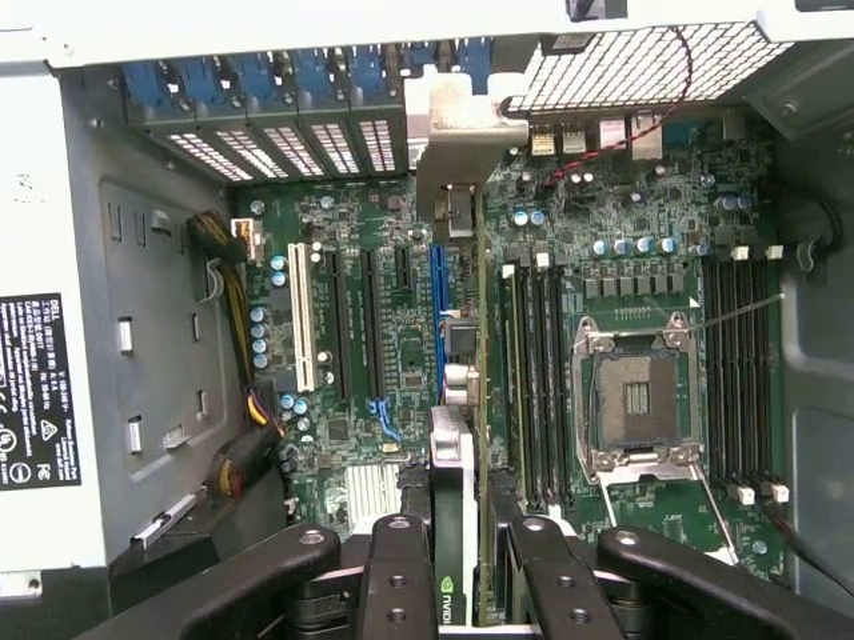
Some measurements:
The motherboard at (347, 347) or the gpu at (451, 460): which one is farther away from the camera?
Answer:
motherboard
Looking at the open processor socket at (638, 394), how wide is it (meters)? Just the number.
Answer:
0.076
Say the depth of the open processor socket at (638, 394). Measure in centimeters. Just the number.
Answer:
31.8
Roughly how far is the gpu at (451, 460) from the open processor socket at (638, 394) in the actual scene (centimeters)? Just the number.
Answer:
21.7
